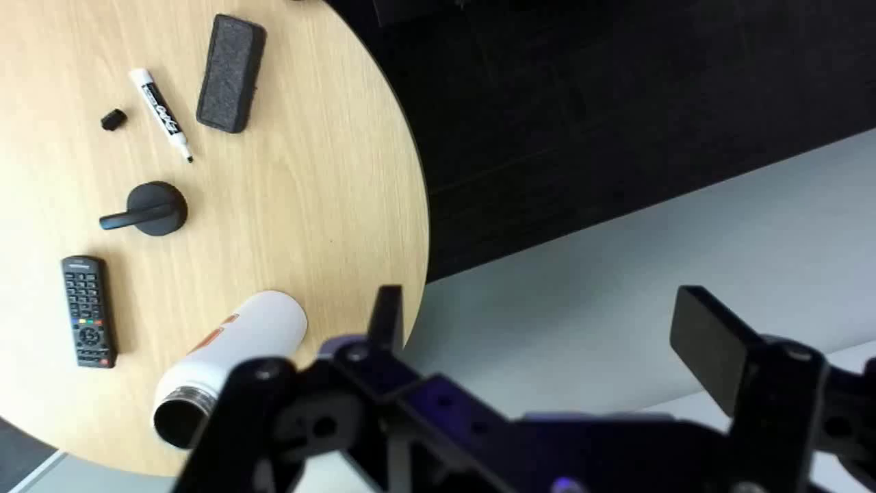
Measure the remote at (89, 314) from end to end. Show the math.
Actual size ≈ 15.8 cm
Opposite edges: (82, 255), (96, 368)
Size in pixels = √((96 - 82)² + (368 - 255)²) = 114 px
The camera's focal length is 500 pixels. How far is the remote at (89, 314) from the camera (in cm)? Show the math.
Distance from the camera = focal length × actual size / size in pixels = 500 × 15.8 / 114 = 69.3 cm
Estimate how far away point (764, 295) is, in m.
0.731
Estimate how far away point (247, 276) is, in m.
0.665
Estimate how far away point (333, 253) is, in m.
0.652
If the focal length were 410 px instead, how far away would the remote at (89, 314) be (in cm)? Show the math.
Distance from the camera = focal length × actual size / size in pixels = 410 × 15.8 / 114 = 56.8 cm
